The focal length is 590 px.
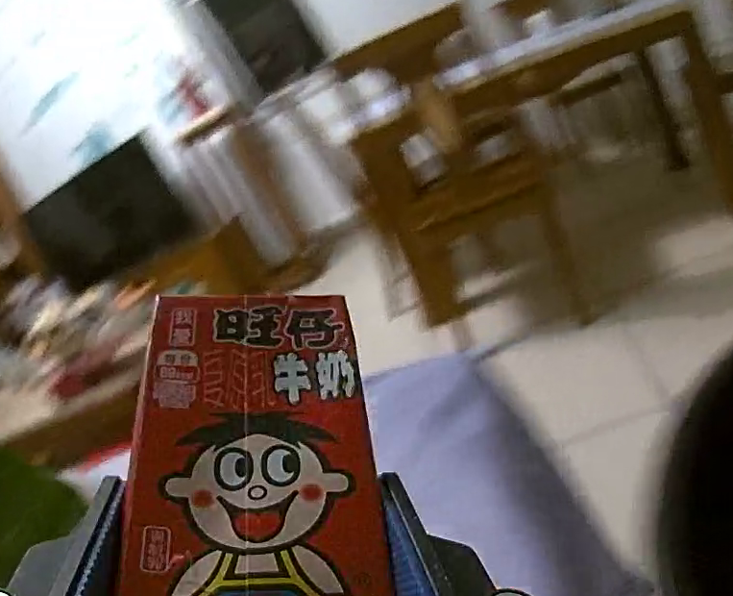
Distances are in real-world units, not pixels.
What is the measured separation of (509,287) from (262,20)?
2.377m

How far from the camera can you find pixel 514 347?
6.226 feet

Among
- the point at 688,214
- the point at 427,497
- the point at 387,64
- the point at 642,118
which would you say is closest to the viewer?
the point at 427,497

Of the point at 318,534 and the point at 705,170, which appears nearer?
the point at 318,534

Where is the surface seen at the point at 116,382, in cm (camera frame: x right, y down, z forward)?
(-79.8, 26.6, 177.4)

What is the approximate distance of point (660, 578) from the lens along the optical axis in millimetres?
213

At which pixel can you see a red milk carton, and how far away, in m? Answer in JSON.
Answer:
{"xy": [255, 468], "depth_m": 0.105}

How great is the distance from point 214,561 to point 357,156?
199.3cm

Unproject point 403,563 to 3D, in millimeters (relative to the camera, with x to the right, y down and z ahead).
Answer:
(7, 43, 92)

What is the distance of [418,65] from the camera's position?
61.54 inches

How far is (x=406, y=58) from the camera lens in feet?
5.024

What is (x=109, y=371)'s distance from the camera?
1.871 m

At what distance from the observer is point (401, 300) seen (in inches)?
103.22

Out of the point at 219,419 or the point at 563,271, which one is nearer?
the point at 219,419

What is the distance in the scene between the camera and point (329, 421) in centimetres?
11.6

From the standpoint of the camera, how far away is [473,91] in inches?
64.92

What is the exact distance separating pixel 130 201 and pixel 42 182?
935 millimetres

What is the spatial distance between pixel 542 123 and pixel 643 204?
1.113m
